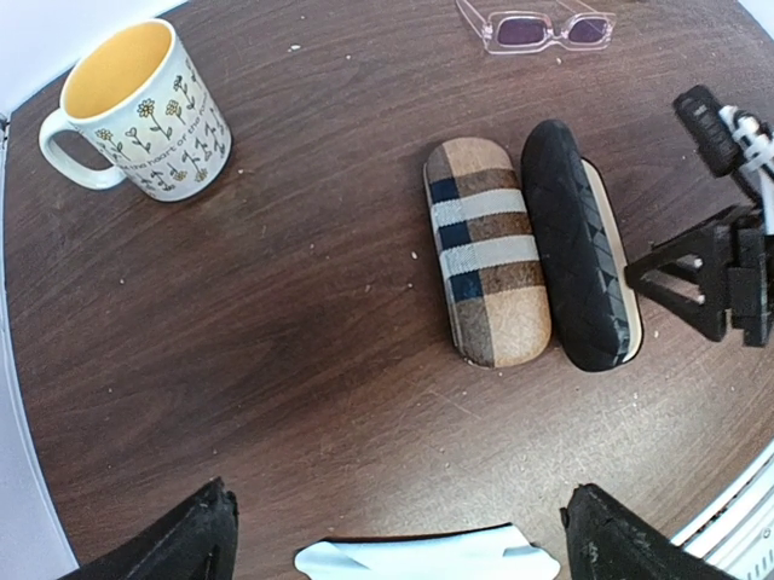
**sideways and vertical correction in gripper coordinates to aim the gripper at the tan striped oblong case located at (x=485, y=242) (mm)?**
50 mm to the right, then 20 mm up

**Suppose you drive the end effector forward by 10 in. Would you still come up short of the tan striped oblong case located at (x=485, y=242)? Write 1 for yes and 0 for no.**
0

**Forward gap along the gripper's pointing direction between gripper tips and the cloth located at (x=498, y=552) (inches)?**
3.1 in

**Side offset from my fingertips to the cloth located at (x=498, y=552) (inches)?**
2.6 in to the right

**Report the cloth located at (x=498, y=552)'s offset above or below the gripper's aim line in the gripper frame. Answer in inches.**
6.4 in down

